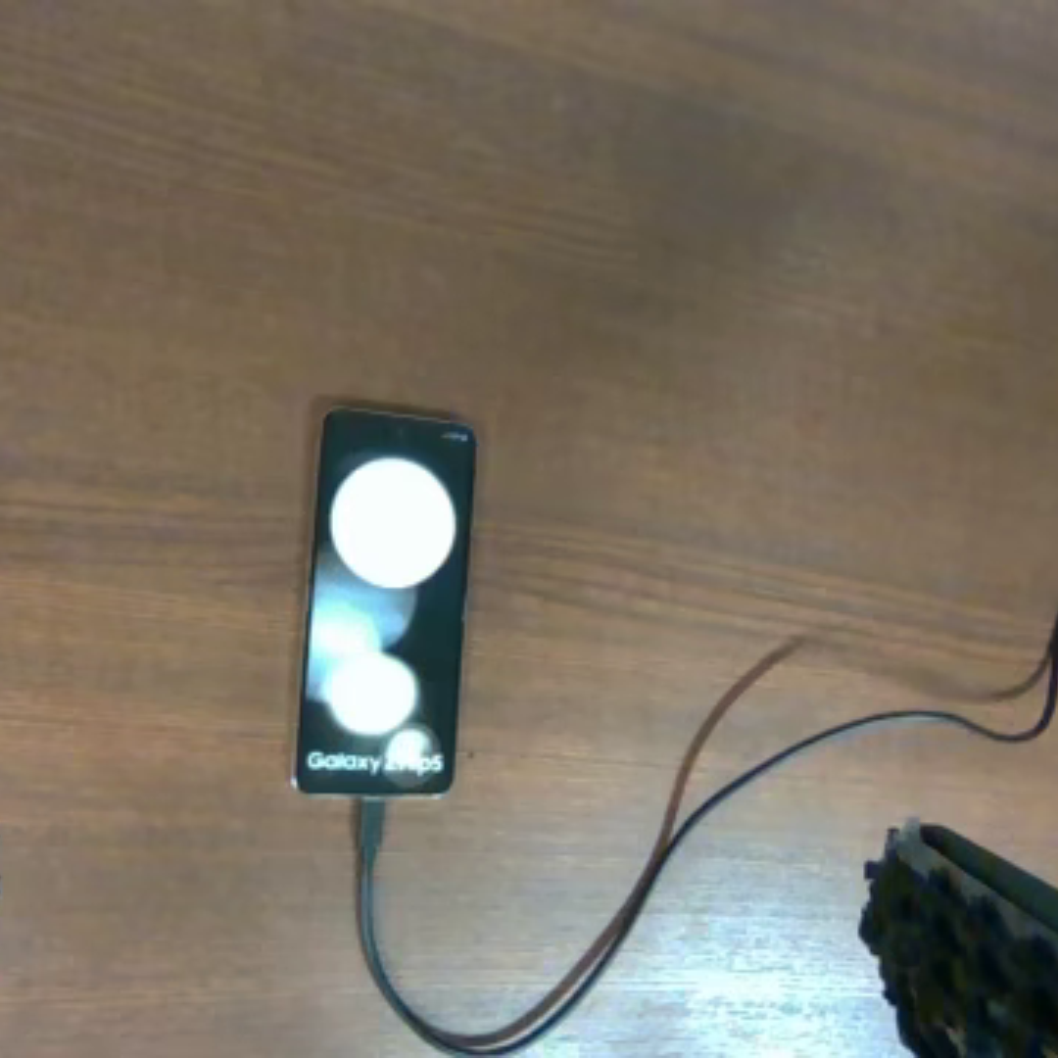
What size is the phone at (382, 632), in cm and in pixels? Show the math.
Real size ≈ 16.4 cm
Edges: (371, 794), (399, 416)
Size in pixels = √((399 - 371)² + (794 - 416)²) = 379 px
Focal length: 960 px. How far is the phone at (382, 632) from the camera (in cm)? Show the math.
Distance = focal length × real size / size in pixels = 960 × 16.4 / 379 = 41.5 cm
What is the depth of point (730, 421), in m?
0.484
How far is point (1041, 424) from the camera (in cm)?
55.2
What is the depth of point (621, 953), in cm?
44.4
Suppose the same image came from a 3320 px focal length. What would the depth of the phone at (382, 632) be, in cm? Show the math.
Distance = focal length × real size / size in pixels = 3320 × 16.4 / 379 = 143.7 cm
